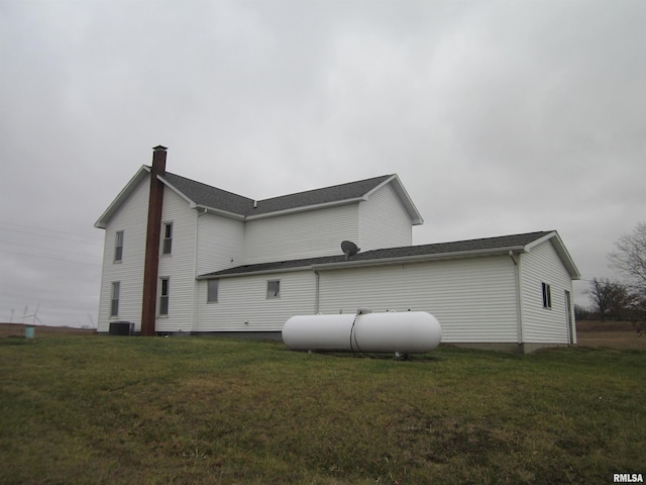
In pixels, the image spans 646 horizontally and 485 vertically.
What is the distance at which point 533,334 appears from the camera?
18.0 meters

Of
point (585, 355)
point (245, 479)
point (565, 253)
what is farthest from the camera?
point (565, 253)

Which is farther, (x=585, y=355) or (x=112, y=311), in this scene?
(x=112, y=311)

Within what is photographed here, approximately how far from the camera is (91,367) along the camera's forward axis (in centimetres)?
1319

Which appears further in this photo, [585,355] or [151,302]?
[151,302]

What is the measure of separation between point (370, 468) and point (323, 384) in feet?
11.8

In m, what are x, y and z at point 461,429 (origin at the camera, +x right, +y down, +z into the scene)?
(2.13, 2.87, 8.37)

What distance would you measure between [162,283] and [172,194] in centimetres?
461

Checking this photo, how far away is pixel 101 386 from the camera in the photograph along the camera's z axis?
1127 cm

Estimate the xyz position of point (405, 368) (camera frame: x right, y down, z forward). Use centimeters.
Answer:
(196, 299, 1298)

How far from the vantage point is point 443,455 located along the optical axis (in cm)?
765

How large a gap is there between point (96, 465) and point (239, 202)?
24.7 meters

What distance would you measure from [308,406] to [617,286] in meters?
20.5

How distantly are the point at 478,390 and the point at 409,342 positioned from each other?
13.9ft

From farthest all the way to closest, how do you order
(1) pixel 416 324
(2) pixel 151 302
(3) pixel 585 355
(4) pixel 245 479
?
1. (2) pixel 151 302
2. (3) pixel 585 355
3. (1) pixel 416 324
4. (4) pixel 245 479

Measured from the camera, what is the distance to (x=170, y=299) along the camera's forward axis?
2728 cm

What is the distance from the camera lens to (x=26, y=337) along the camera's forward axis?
1988 cm

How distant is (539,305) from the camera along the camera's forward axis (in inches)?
755

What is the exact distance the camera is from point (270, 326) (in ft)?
77.7

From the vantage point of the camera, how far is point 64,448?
8.23 m

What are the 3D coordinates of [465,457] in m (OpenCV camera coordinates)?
(1.97, 2.96, 7.54)

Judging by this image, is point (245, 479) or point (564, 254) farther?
point (564, 254)

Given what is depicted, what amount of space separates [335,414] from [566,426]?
3609mm
